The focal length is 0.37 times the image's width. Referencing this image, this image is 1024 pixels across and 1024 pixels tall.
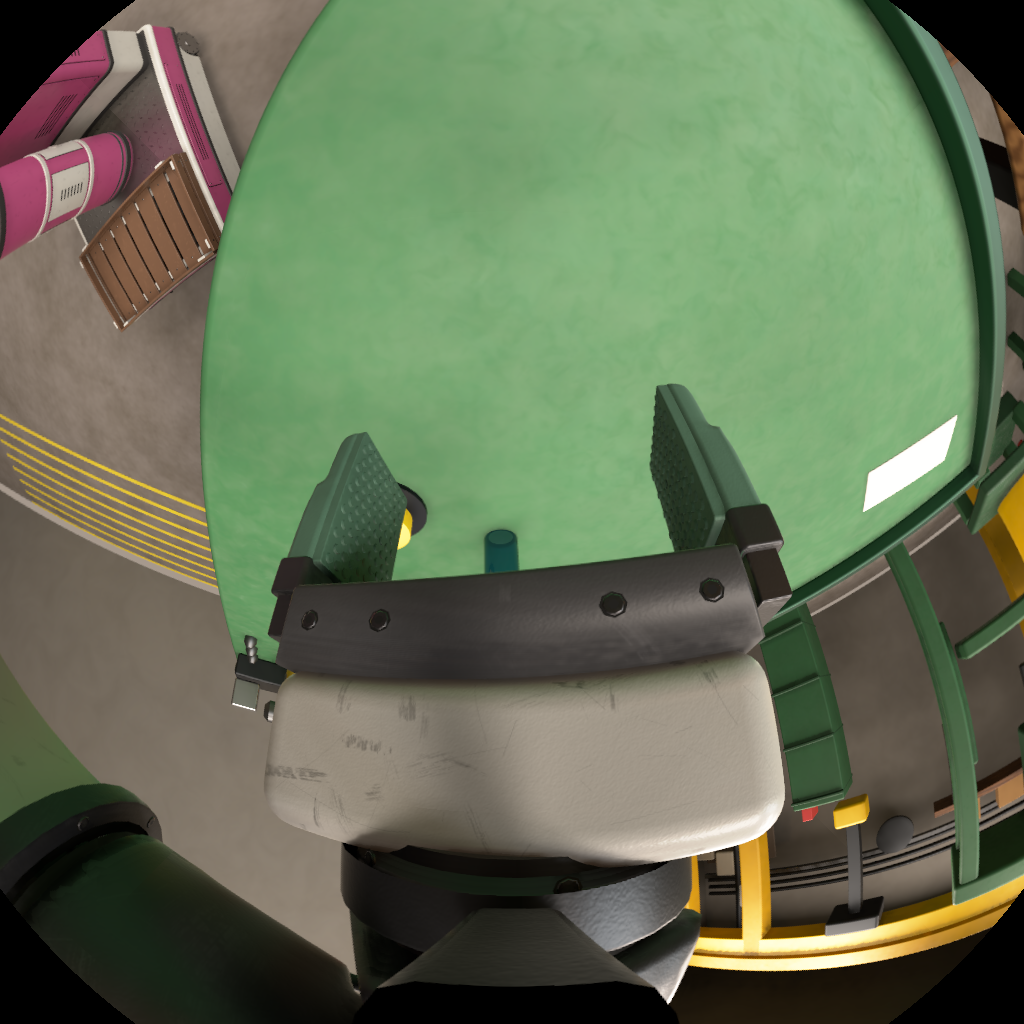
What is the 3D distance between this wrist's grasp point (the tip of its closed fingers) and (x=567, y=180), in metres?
0.28

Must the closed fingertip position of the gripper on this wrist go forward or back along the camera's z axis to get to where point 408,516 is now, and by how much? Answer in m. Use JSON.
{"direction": "forward", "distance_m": 0.420}

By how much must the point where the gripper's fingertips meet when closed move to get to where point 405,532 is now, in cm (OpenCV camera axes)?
(-15.6, 5.2, 41.2)

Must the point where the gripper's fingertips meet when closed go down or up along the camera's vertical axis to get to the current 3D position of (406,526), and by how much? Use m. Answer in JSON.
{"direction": "down", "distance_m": 0.043}

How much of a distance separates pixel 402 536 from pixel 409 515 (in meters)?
0.03

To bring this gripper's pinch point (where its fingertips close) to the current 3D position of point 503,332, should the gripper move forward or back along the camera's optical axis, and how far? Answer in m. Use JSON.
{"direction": "forward", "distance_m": 0.229}

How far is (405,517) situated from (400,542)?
4.1 cm

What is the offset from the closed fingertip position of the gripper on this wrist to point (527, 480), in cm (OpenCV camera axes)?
(2.1, -2.2, 40.7)

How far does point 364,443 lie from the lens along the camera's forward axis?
0.394ft

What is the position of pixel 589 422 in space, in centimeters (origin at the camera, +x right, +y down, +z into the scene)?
(9.6, -11.0, 45.8)

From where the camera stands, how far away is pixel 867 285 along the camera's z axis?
26.6cm

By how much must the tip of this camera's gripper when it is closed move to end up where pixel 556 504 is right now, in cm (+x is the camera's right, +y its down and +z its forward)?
(6.7, 1.1, 45.3)

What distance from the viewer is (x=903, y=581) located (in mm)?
1780

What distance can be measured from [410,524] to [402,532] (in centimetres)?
2.1

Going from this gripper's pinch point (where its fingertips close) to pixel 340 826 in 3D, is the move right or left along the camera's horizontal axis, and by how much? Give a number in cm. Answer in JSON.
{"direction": "left", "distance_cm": 3.0}

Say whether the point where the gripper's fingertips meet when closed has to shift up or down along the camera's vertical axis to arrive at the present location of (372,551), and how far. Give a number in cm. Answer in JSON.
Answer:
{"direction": "down", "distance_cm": 3.5}

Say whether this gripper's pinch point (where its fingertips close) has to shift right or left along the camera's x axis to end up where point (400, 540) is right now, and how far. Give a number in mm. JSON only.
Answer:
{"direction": "left", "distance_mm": 166}

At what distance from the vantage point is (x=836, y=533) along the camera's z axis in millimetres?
723

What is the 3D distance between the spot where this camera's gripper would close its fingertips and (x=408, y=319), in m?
0.29

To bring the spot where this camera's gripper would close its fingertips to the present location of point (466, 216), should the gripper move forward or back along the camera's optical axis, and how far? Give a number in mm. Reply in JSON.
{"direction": "forward", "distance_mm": 132}
